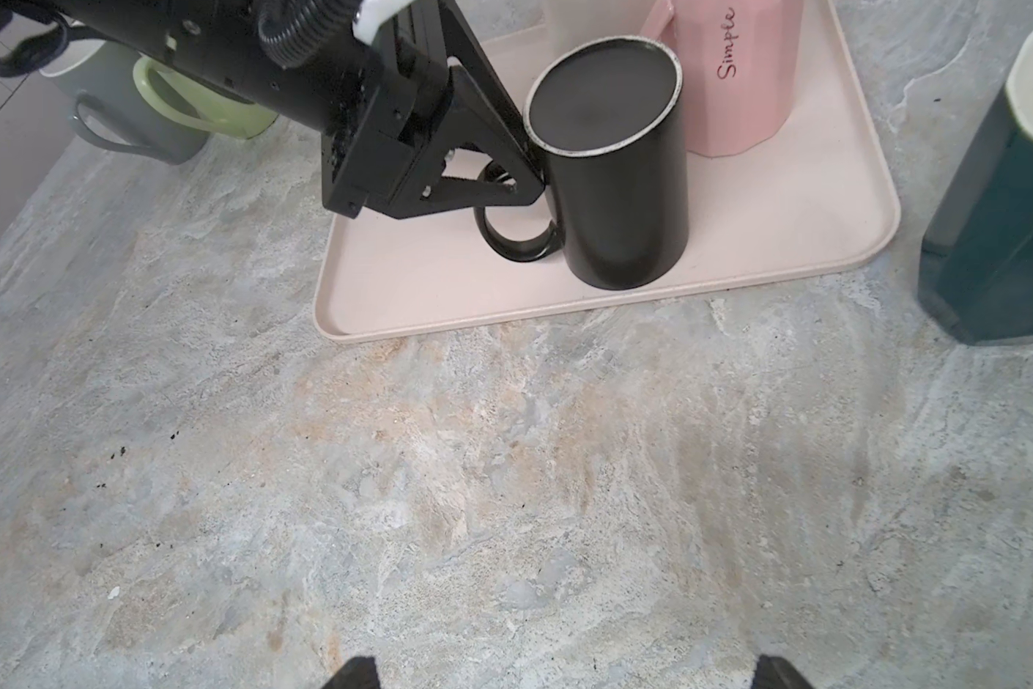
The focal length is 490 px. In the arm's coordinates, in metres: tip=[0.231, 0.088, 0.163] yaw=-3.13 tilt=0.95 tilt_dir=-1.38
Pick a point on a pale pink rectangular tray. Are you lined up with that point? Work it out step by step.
Pale pink rectangular tray: at (797, 249)
Spot straight below the gripper: (650, 669)
Offset right in the picture ≈ 0.103 m
Offset up in the picture ≈ 0.210 m
Picture right, in the arm's axes = (cos(yaw), sin(yaw)) = (cos(-3.13), sin(-3.13)) = (-1.000, -0.012)
Picture up, in the arm's axes = (-sin(yaw), cos(yaw)) = (0.012, -1.000)
Move = offset right × picture right + offset up × picture up = 0.103 × (-1.000, -0.012) + 0.210 × (0.012, -1.000) = (-0.100, -0.211) m
Target = tip + move = (0.231, 0.088) + (-0.100, -0.211) = (0.131, -0.123) m
Length of the move = √((-0.100)² + (-0.211)²) = 0.233 m
Lined up (within 0.02 m)? 0.233 ≥ 0.02, so no
